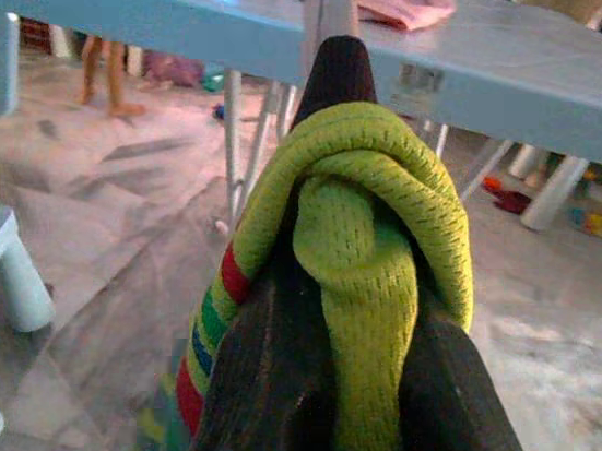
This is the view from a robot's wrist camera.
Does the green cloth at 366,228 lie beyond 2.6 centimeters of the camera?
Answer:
Yes.
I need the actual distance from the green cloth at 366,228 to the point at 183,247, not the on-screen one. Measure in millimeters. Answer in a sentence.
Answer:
Between the green cloth at 366,228 and the point at 183,247, the distance is 1122 millimeters.
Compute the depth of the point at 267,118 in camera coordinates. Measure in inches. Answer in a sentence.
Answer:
The camera is separated from the point at 267,118 by 31.5 inches.
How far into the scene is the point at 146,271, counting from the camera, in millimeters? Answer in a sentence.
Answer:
From the viewpoint of this photo, the point at 146,271 is 1047 millimeters away.
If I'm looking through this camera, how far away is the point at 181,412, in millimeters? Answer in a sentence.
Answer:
The z-distance from the camera to the point at 181,412 is 89 millimeters.
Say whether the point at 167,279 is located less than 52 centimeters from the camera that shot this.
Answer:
No.
